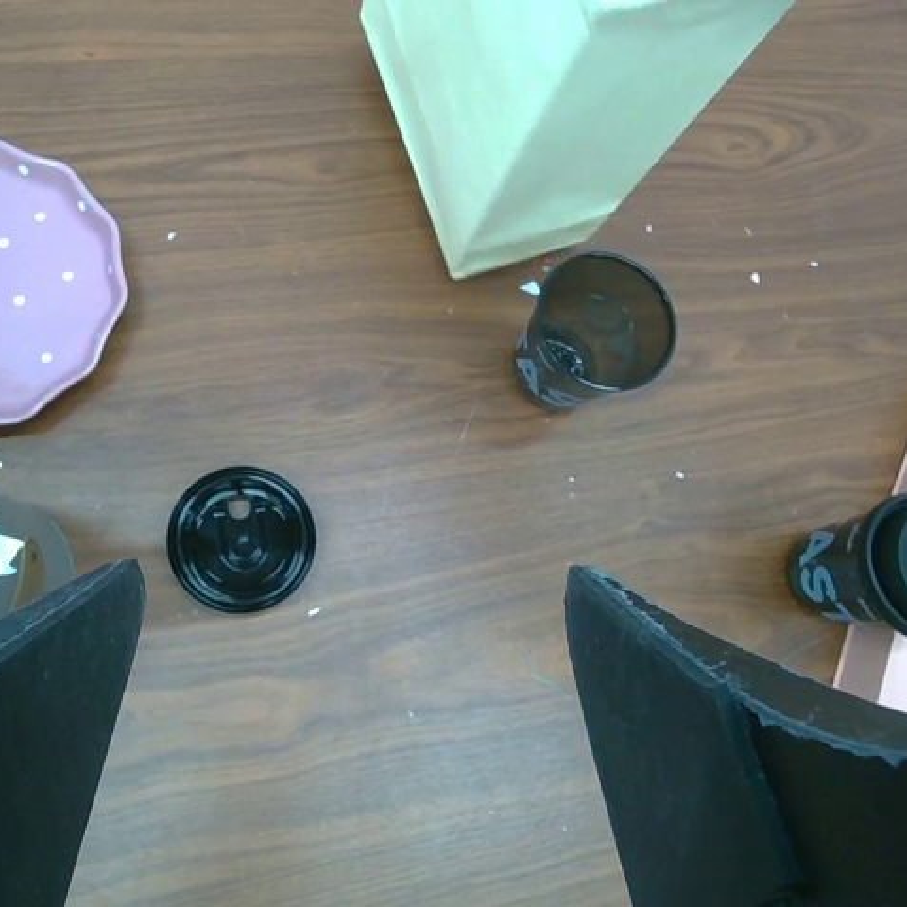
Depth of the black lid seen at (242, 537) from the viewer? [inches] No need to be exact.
18 in

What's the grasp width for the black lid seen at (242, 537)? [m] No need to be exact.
0.09 m

